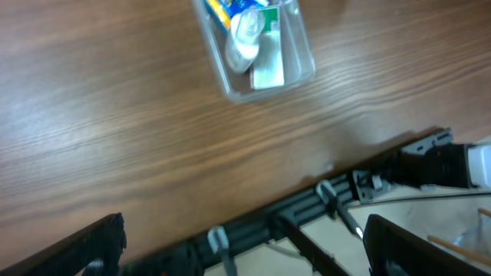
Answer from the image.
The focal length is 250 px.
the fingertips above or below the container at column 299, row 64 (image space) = below
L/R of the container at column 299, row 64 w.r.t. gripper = right
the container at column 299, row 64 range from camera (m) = 0.44
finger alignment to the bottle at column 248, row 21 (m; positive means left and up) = +0.00, +0.07
